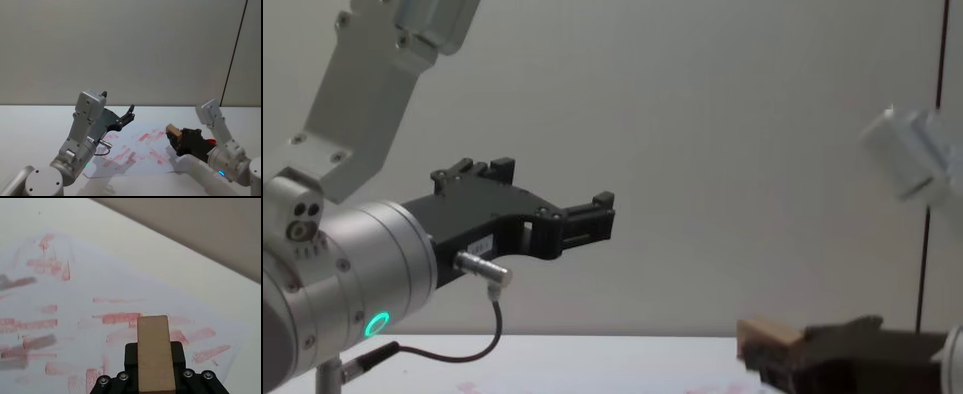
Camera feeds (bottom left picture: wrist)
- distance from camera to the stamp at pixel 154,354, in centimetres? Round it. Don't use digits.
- Fifteen centimetres
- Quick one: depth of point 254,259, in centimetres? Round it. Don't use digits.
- Thirty-six centimetres
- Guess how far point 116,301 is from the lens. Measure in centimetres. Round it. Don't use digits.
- Thirty-one centimetres
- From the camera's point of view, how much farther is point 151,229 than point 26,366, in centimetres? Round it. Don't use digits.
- Eighteen centimetres
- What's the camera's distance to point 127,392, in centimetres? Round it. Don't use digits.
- Fourteen centimetres
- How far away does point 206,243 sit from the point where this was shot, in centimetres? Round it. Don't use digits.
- Thirty-nine centimetres
